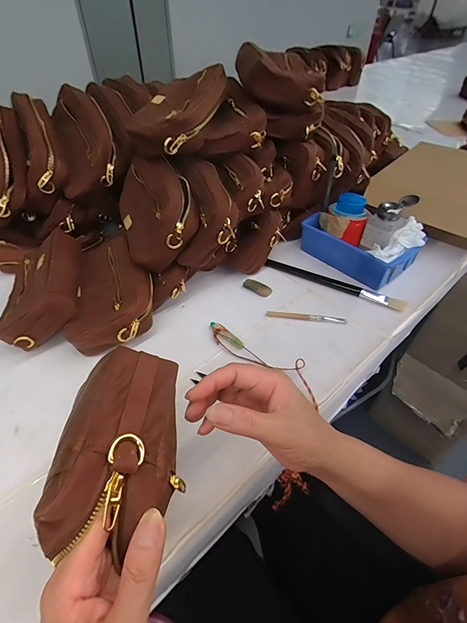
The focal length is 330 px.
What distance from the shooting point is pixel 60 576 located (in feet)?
0.599

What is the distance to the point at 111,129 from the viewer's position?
0.586m

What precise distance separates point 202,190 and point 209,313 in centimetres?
19.4

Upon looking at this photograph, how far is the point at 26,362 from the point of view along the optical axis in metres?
0.470

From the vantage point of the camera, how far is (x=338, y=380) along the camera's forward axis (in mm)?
461

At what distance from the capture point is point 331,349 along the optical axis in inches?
19.75

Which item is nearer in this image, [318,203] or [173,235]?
[173,235]

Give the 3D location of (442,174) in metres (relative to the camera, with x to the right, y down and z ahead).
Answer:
(0.573, -0.376, 0.909)

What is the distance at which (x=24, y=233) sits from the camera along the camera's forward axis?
67.9 centimetres

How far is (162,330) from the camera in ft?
1.739

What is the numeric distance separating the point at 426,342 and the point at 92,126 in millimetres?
906

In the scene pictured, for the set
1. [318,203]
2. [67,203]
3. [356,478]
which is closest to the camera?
[356,478]

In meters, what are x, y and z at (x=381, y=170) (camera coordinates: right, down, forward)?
(0.352, -0.336, 0.790)

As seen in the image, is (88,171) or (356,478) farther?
(88,171)

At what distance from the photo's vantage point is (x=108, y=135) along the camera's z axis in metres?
0.553

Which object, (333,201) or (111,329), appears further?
(333,201)

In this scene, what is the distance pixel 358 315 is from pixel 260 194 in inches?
10.06

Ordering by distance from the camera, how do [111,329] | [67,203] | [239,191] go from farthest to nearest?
[67,203], [239,191], [111,329]

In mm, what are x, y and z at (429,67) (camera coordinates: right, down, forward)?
(847, -1054, 1431)

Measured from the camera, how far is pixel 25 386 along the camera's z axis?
44.6 centimetres

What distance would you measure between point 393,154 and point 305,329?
62.2 cm

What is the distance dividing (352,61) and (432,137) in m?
1.038

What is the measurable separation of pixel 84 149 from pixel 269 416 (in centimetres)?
56.2
